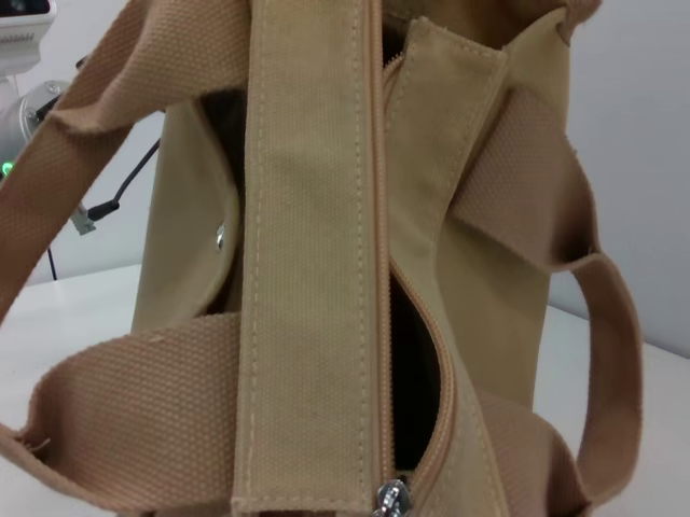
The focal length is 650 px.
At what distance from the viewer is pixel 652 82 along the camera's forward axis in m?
0.615

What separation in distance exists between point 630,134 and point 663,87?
0.054 m

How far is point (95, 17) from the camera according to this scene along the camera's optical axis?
827 millimetres

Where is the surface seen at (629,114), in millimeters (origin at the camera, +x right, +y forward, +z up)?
(270, 643, 142)

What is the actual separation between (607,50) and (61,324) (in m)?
0.640

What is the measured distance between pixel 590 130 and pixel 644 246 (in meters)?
0.131

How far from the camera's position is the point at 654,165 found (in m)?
0.632

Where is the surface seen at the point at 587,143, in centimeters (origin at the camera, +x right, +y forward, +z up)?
(24.7, 69.2, 12.2)

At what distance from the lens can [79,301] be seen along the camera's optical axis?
791 millimetres

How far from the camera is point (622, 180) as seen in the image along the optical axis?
0.665m

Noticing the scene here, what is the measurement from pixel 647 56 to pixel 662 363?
0.285m

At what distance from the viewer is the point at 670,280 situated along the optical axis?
2.109ft

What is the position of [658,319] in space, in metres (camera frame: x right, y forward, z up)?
(0.307, 0.661, -0.060)

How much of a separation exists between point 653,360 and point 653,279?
88 millimetres

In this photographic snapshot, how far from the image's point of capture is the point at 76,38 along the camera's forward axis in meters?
0.824

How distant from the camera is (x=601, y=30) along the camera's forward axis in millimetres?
647

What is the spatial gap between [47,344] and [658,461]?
0.568m

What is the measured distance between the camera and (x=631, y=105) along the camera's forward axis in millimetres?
638
